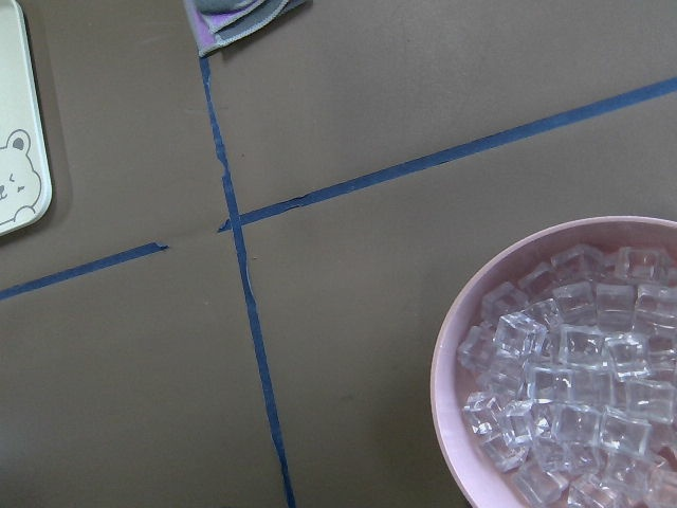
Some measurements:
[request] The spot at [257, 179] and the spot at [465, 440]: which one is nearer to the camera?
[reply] The spot at [465, 440], I think.
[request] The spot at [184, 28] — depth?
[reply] It's about 18.8 inches away.
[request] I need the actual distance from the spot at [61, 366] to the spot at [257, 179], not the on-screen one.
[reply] About 11.1 inches, straight-line.
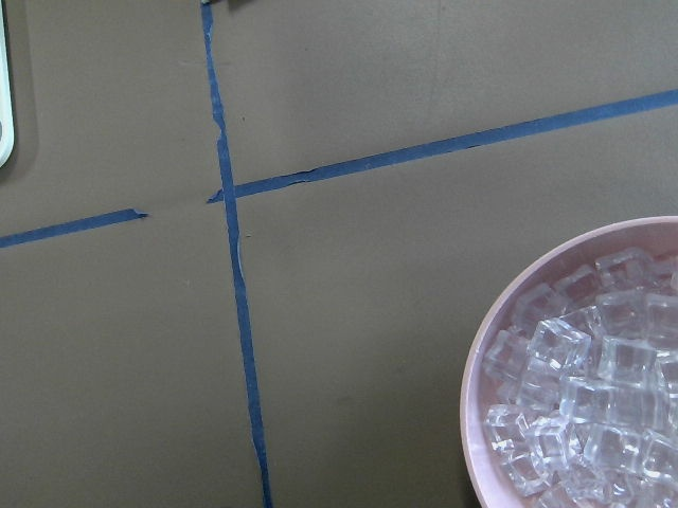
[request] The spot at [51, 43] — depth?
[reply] It's about 17.6 inches away.
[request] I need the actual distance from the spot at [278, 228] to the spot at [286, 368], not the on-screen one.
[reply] About 4.3 inches, straight-line.
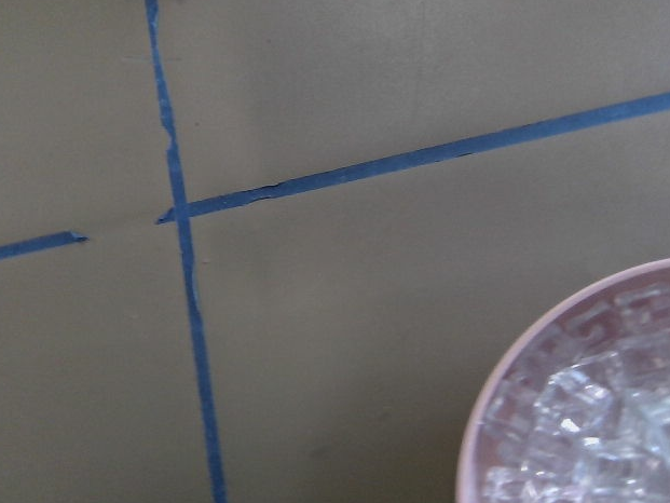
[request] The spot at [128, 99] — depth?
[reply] It's about 14.0 inches away.
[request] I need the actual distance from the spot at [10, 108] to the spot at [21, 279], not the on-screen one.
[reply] About 5.1 inches, straight-line.
